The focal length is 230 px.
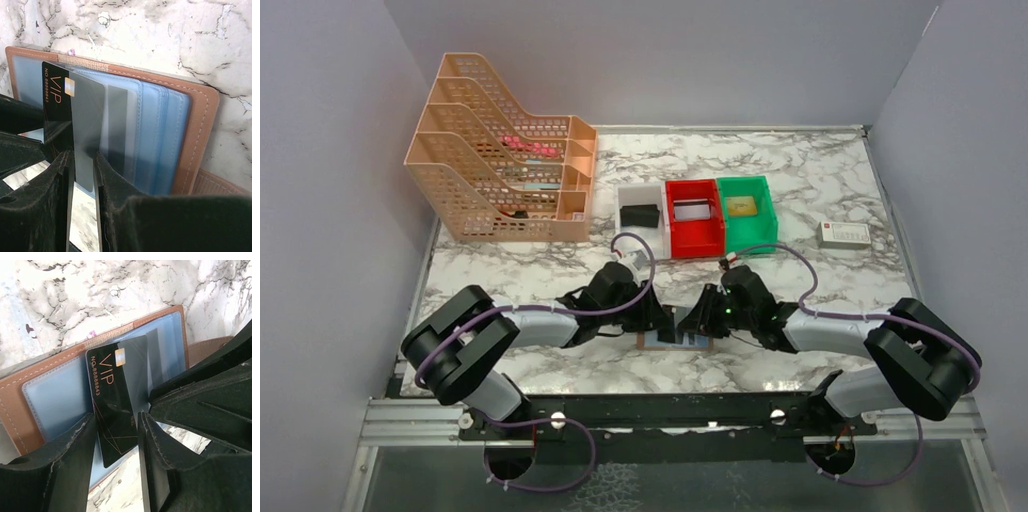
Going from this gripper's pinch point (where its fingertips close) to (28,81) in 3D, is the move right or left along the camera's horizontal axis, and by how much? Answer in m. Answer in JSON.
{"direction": "left", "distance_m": 0.047}

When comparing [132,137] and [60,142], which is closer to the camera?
[132,137]

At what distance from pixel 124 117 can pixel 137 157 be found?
0.078 ft

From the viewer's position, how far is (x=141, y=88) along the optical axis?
0.113 m

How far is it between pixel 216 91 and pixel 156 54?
0.107 ft

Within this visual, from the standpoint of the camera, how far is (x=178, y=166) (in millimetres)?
116

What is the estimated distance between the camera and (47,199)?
0.228 ft

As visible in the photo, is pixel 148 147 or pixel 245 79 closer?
pixel 245 79

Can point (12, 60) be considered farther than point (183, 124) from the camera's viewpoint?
Yes

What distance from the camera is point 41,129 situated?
0.569 ft

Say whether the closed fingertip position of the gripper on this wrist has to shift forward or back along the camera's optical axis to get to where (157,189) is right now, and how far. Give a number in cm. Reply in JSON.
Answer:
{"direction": "back", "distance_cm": 1.9}

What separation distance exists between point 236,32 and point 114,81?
5.7cm

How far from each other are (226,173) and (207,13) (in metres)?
0.069

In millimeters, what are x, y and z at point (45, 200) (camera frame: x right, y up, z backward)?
(-25, -23, -67)

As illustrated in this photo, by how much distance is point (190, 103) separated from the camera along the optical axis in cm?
10.3

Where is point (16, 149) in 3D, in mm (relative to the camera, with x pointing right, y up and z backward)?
(-68, -15, -133)

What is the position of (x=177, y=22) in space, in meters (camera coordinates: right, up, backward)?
(0.022, 0.044, -0.101)

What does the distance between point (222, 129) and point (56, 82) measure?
3.90 inches

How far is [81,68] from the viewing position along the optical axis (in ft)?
0.444

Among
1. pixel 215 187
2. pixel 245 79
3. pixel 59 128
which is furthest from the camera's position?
pixel 59 128

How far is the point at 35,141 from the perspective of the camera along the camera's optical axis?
0.143 meters

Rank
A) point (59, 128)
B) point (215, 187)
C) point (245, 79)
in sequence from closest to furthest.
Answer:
point (245, 79), point (215, 187), point (59, 128)

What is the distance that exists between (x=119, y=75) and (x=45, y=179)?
66 mm

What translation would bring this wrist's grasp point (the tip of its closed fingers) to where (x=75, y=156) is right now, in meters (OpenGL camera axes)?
(-0.008, -0.002, -0.014)

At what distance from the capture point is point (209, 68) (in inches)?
3.95

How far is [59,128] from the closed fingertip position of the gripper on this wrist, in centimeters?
2.9

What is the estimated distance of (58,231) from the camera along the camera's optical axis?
8.4cm
